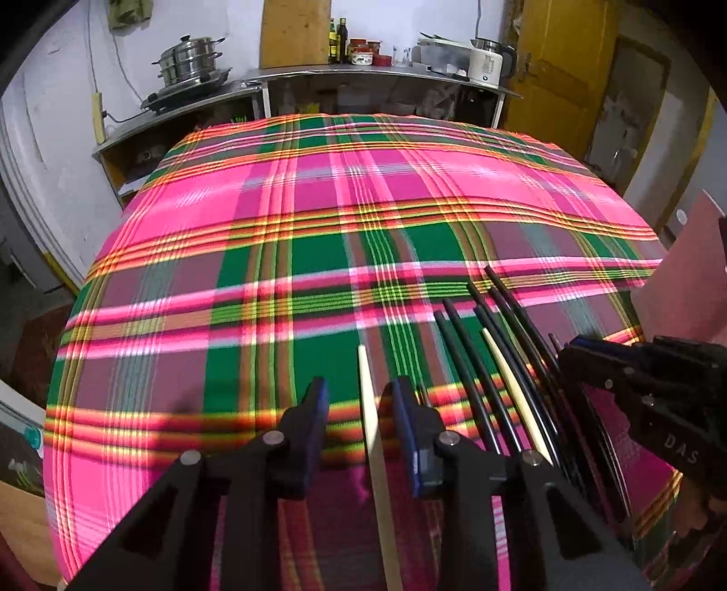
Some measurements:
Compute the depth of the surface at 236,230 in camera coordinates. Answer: 18.5 centimeters
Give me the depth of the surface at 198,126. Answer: 77.8 centimeters
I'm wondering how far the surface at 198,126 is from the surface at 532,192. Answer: 114.4 centimeters
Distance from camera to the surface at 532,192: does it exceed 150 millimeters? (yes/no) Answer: Yes
